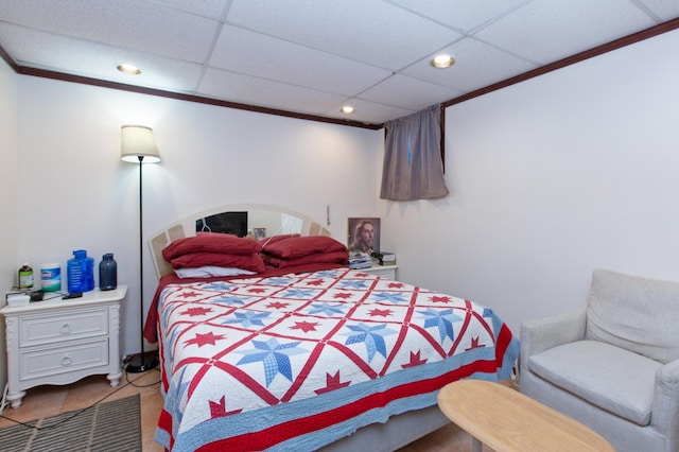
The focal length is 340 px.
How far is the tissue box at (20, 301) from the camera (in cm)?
217.0
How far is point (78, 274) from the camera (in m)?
2.56
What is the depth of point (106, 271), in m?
2.62
